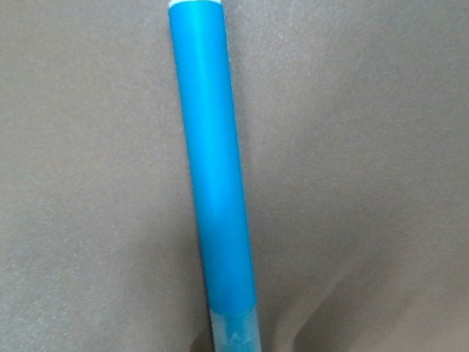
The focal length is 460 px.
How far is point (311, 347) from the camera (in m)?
0.16
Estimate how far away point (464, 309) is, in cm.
16.2
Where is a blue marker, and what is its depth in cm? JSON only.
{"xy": [196, 19], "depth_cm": 12.1}
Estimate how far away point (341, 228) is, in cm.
15.3
